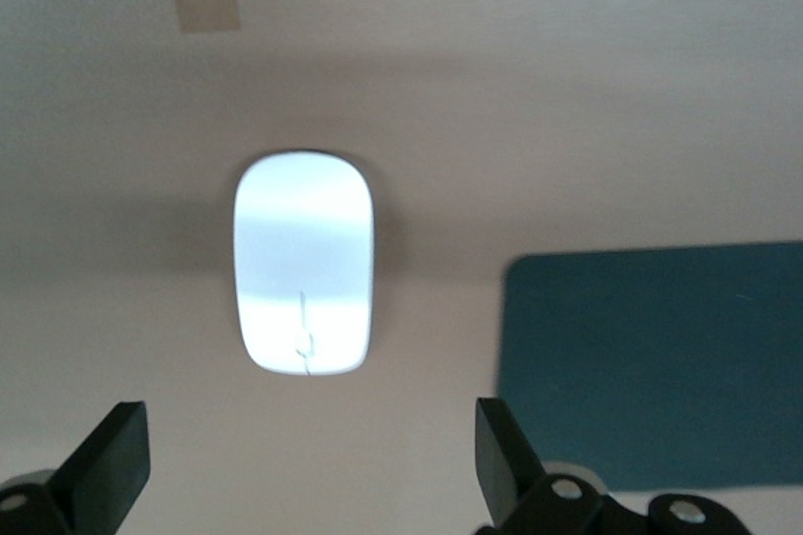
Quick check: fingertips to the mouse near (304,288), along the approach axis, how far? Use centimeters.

8.5 cm

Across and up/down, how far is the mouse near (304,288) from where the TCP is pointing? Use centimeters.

Left: 1.0 cm / up: 1.6 cm

